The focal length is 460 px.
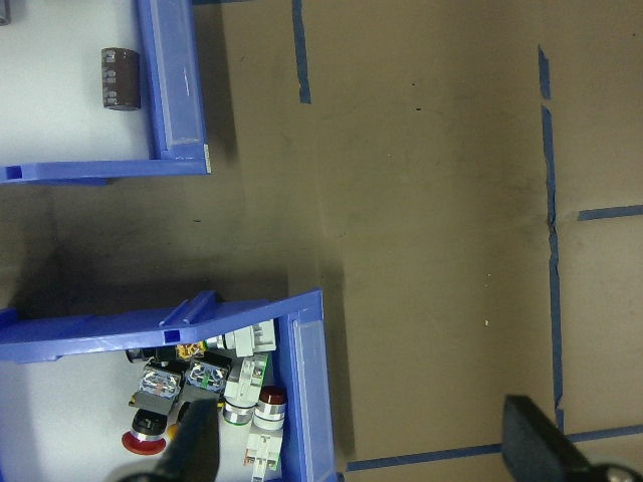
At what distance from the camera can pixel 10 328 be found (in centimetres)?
39.8

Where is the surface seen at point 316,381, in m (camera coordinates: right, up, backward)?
(-0.007, -0.120, -0.397)

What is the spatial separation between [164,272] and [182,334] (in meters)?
0.15

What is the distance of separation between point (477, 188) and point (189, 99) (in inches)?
11.11

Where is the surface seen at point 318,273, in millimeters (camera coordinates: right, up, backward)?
(-7, -33, -459)

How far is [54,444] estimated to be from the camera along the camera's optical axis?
16.93 inches

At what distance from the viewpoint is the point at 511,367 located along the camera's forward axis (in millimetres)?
482

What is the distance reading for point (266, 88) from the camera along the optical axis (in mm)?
440

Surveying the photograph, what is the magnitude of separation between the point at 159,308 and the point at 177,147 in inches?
6.58

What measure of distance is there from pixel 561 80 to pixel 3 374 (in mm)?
600

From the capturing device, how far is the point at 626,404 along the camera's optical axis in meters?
0.49

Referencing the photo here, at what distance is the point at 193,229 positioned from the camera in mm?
447

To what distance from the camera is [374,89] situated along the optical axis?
0.45 metres

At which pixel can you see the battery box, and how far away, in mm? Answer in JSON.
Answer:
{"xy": [175, 81], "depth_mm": 371}

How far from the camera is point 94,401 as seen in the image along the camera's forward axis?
0.43 meters
